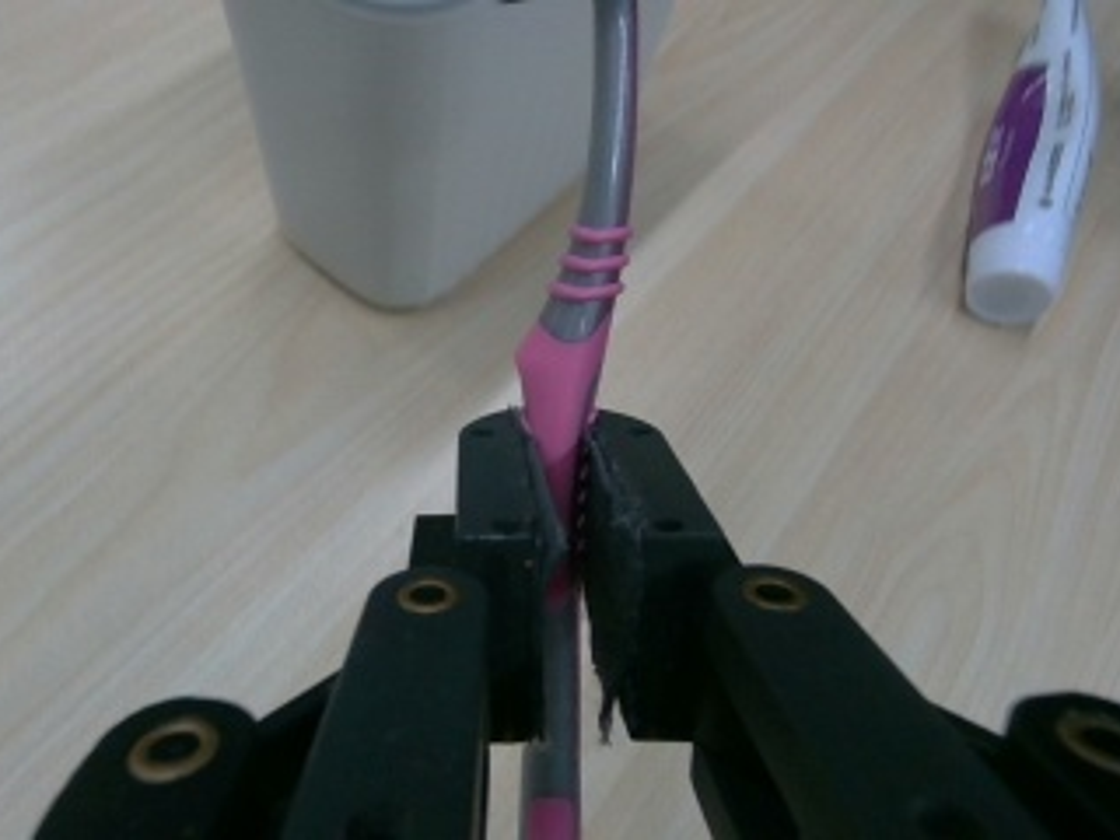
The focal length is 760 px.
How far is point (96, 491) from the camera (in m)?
0.213
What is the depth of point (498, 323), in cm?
25.5
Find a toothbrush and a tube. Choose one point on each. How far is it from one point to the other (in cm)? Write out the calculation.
Toothbrush: at (558, 358), depth: about 9.7 cm
Tube: at (1041, 134), depth: about 28.9 cm
Difference across the image: about 22.6 cm
Depth difference = 28.9 - 9.7 = 19.2 cm
Straight-line distance = sqrt(difference across the image^2 + depth difference^2) = sqrt(22.6^2 + 19.2^2) = 29.7 cm
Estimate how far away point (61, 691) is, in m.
0.189
